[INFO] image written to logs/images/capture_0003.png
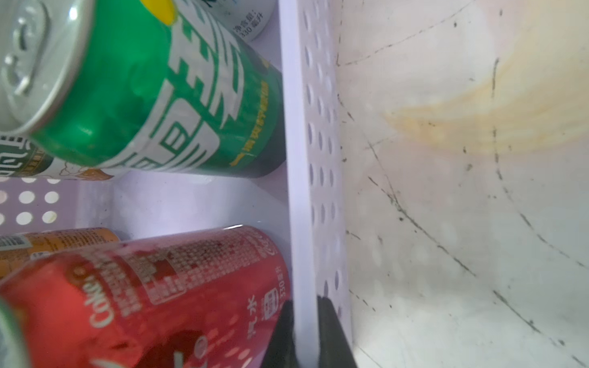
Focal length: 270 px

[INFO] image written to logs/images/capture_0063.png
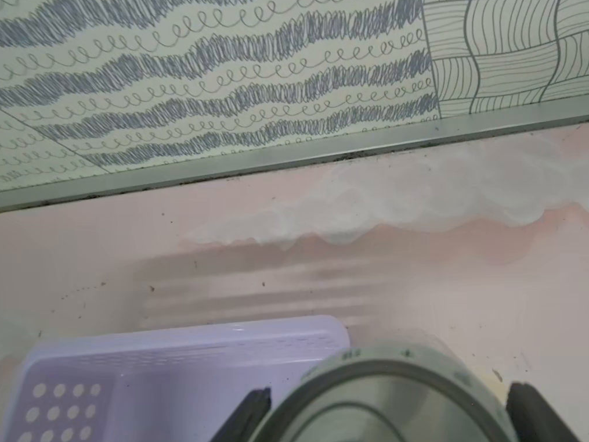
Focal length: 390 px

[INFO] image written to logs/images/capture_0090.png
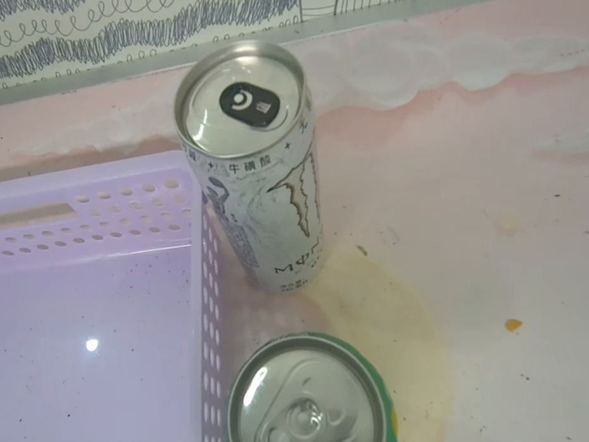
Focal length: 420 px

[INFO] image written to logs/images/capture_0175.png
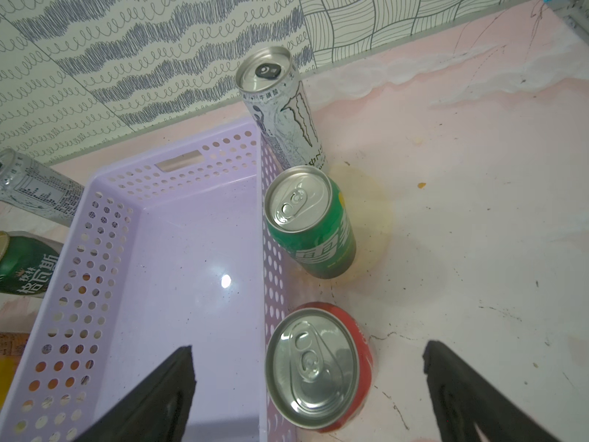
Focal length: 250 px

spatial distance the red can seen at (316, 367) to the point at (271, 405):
7 centimeters
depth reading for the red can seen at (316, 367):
14 centimeters
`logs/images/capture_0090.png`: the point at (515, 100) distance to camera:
34 centimeters
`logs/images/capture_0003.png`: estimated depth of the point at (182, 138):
10 centimeters
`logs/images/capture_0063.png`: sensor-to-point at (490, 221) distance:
31 centimeters
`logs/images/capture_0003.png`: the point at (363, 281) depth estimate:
15 centimeters
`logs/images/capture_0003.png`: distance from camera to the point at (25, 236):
17 centimeters
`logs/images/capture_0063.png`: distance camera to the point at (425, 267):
32 centimeters
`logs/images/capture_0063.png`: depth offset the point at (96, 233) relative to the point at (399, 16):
22 centimeters
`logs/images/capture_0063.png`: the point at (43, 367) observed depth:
36 centimeters
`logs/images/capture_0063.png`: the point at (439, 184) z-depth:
34 centimeters
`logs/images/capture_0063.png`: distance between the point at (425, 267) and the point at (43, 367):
30 centimeters
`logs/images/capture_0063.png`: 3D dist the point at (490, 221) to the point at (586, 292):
9 centimeters
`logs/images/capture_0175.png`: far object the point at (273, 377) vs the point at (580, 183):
the point at (580, 183)
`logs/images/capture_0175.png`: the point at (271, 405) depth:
18 centimeters
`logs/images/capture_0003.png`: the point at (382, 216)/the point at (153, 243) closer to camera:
the point at (153, 243)
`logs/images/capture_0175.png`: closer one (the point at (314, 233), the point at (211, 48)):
the point at (314, 233)
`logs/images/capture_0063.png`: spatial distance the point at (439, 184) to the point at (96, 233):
38 centimeters
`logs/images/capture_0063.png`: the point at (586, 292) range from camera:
26 centimeters
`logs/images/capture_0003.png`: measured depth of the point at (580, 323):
11 centimeters
